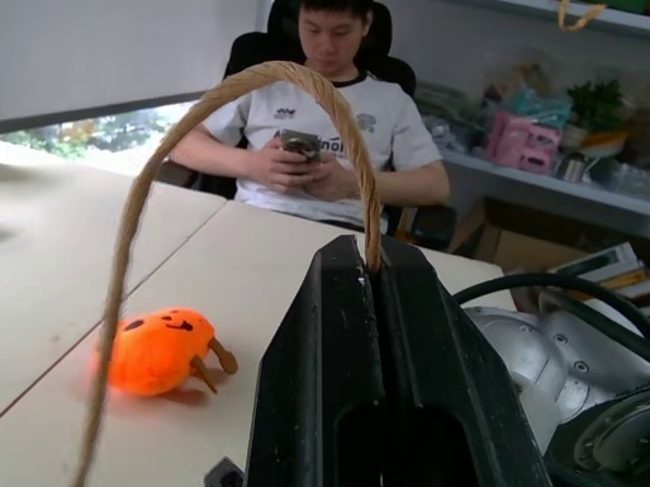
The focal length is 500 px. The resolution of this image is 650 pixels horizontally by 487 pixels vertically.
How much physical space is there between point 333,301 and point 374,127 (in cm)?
109.9

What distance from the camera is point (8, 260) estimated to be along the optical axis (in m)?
0.459

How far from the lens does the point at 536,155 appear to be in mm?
1479

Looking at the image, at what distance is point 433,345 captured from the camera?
0.065 meters

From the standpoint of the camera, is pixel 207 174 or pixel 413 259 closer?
pixel 413 259

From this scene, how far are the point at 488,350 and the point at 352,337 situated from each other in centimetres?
1.9

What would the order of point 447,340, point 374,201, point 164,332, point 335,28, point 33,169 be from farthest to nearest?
point 335,28 → point 33,169 → point 164,332 → point 374,201 → point 447,340

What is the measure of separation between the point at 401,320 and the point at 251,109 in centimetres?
112.0

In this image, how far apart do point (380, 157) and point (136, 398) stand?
2.944 ft

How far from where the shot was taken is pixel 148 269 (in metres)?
0.500

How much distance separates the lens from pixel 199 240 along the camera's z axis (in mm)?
583

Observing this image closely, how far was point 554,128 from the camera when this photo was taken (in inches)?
57.10

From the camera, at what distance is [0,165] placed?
25.73 inches

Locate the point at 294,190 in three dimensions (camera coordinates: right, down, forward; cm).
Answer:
(-6.3, -10.9, 102.1)

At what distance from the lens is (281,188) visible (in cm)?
99.8

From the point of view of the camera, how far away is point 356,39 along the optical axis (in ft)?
3.506

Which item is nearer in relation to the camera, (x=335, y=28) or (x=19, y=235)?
(x=19, y=235)

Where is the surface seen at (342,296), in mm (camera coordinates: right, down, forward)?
(2, 7, 72)

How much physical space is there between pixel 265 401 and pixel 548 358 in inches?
7.47

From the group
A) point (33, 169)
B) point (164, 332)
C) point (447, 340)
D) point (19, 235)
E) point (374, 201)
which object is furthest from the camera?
point (33, 169)

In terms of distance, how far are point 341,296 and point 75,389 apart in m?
0.333

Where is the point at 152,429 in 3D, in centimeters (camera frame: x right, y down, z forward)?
(-11.2, 12.1, 32.6)
